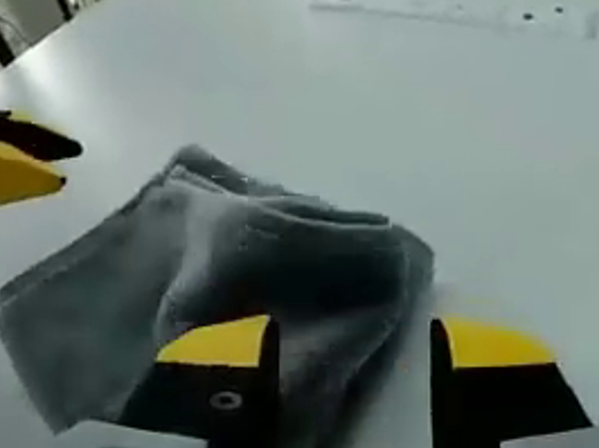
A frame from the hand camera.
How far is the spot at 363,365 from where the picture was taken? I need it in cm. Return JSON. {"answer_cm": 21.5}
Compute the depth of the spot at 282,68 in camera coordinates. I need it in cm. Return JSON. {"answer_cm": 40.3}
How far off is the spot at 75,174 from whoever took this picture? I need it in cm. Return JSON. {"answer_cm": 37.6}
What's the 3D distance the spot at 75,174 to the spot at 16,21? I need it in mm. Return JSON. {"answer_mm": 2071}
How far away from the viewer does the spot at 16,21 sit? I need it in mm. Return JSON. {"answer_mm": 1842}
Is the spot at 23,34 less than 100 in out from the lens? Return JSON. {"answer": true}
